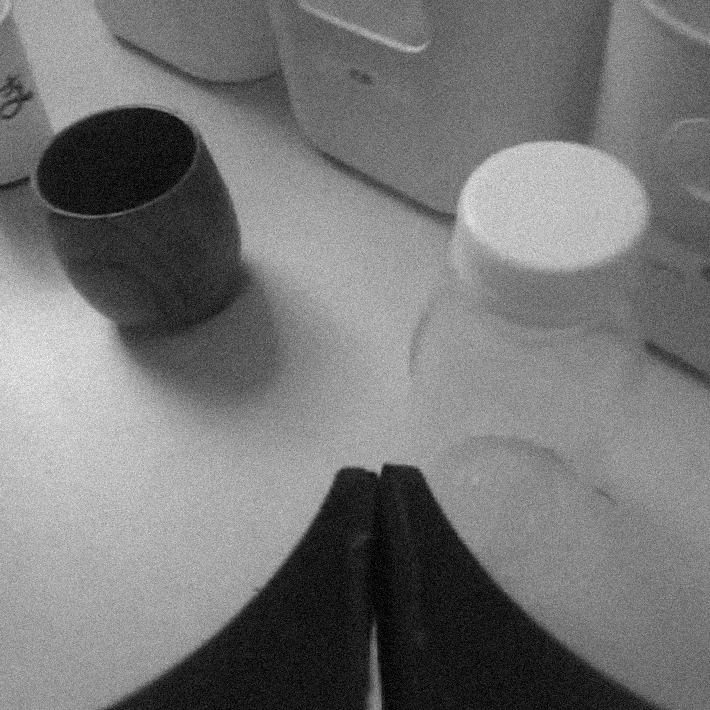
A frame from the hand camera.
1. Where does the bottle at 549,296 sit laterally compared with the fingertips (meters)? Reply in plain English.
From here, 0.034 metres right.
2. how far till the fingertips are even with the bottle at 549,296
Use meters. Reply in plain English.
Something like 0.037 metres.
